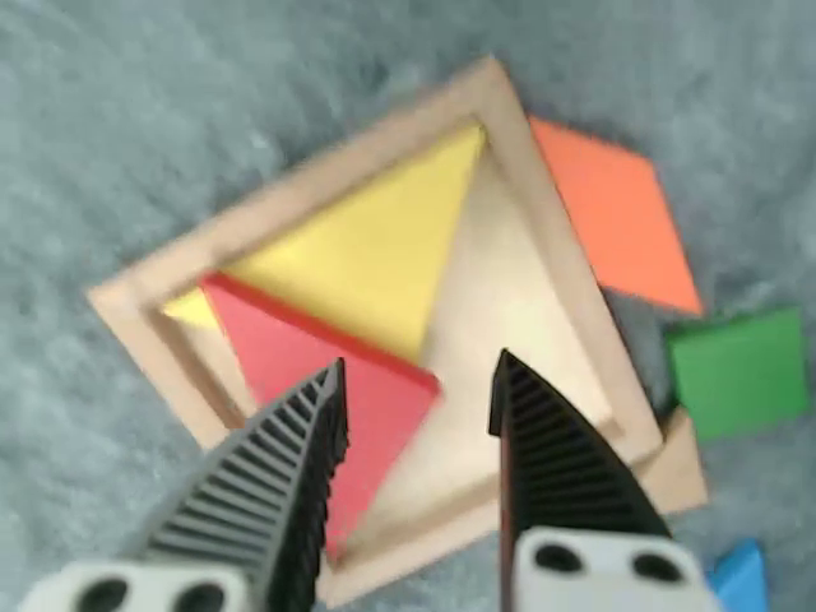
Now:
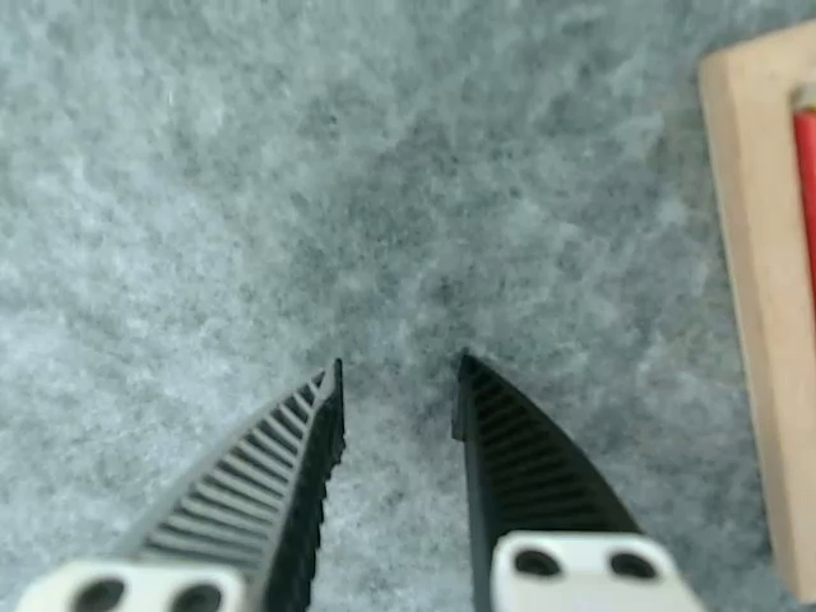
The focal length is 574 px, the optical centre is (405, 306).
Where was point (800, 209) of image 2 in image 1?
[183, 368]
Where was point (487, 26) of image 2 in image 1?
out of view
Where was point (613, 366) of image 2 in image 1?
[137, 474]
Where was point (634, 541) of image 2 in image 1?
on the gripper
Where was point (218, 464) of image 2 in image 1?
on the gripper
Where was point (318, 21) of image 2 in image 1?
out of view
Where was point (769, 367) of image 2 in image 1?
hidden
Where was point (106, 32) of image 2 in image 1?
out of view
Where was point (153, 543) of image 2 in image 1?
on the gripper
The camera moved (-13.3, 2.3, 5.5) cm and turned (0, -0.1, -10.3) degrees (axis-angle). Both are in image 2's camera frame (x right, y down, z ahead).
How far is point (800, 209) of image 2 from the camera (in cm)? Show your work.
Same point in image 1: (183, 368)
Lens distortion: small
Corrected for the turn = (183, 368) rotated by (0, 0.1, 10.3) degrees = (177, 327)
Parallax in x = 177 - 800 = -623 px
Pixels from centre = 177 - 405 = -228 px
Depth = (focal length × move right - pixels from centre × move ahead) / parallax = (574 × (-13.3) - (-228) × 5.5) / (-623) = (-7634.2 - (-1254)) / (-623) = -6380.2 / (-623) = 10.2 cm
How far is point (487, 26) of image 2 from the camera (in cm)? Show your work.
Same point in image 1: out of view, so can't triangulate
Estimated depth ≈ 10.2 cm
